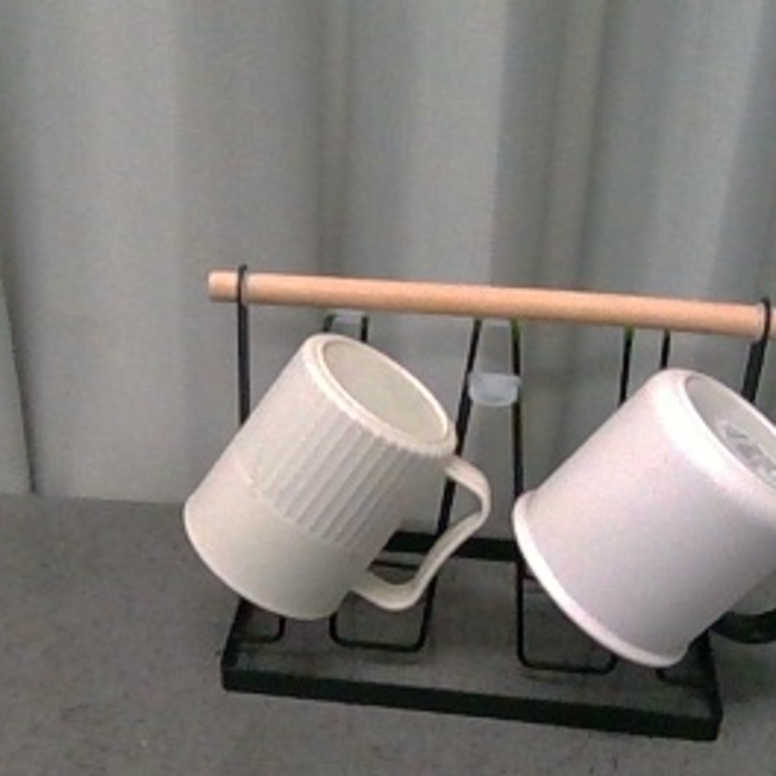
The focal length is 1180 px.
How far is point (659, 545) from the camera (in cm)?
44.0
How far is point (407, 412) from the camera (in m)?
0.476
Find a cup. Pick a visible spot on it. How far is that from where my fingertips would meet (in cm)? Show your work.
Where the fingertips would meet: at (387, 771), depth ≈ 10.0 cm
Cup: at (348, 448), depth ≈ 45.4 cm
Ahead = object depth − fingertip depth = 45.4 − 10.0 = 35.4 cm
Right of the fingertips ≈ 1.2 cm
Down from the fingertips ≈ -4.6 cm
Total distance = √(ahead² + right² + down²) = √(35.4² + 1.2² + (-4.6)²) = 35.7 cm
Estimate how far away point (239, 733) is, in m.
0.517
